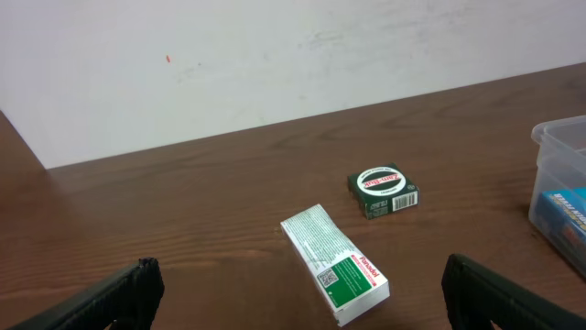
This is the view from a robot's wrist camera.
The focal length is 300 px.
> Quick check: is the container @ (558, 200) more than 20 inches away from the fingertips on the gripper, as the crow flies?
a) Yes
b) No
b
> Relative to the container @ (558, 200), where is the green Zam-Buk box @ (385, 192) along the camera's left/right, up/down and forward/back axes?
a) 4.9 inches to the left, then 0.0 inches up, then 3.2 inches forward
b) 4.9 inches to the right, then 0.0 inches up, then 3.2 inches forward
a
